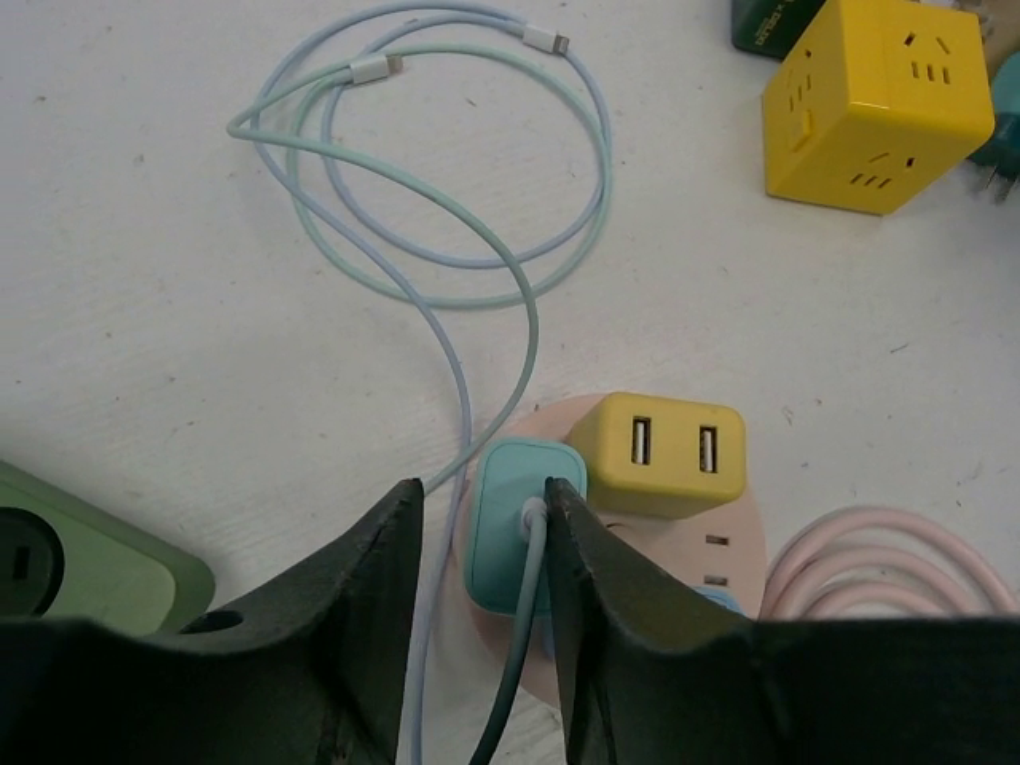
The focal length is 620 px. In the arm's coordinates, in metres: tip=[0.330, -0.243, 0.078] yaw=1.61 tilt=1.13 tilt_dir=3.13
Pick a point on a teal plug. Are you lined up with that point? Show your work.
Teal plug: at (515, 466)
Going straight down, the gripper lands at: (485, 490)
Offset right in the picture: about 0.007 m
Offset up in the picture: about 0.006 m
Picture right, in the arm's axes = (cos(yaw), sin(yaw)) = (cos(1.61), sin(1.61)) = (-0.039, 0.999)
Picture up, in the arm's axes = (-sin(yaw), cos(yaw)) = (-0.999, -0.039)
Move = offset right * picture right + offset up * picture up = 0.007 * (-0.039, 0.999) + 0.006 * (-0.999, -0.039) = (-0.006, 0.007) m
Target = tip + move = (0.330, -0.243) + (-0.006, 0.007) = (0.324, -0.236) m
Distance to move = sqrt((-0.006)^2 + 0.007^2) = 0.009 m
Lined up (within 0.02 m)? 0.009 < 0.02, so yes
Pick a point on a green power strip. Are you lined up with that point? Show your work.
Green power strip: at (72, 561)
Going straight down, the gripper lands at: (485, 490)
Offset right in the picture: about -0.112 m
Offset up in the picture: about -0.017 m
Picture right, in the arm's axes = (cos(yaw), sin(yaw)) = (cos(1.61), sin(1.61)) = (-0.039, 0.999)
Picture up, in the arm's axes = (-sin(yaw), cos(yaw)) = (-0.999, -0.039)
Move = offset right * picture right + offset up * picture up = -0.112 * (-0.039, 0.999) + (-0.017) * (-0.999, -0.039) = (0.021, -0.111) m
Target = tip + move = (0.330, -0.243) + (0.021, -0.111) = (0.351, -0.354) m
Distance to move = sqrt(0.021^2 + (-0.111)^2) = 0.113 m
Lined up (within 0.02 m)? 0.113 >= 0.02, so no
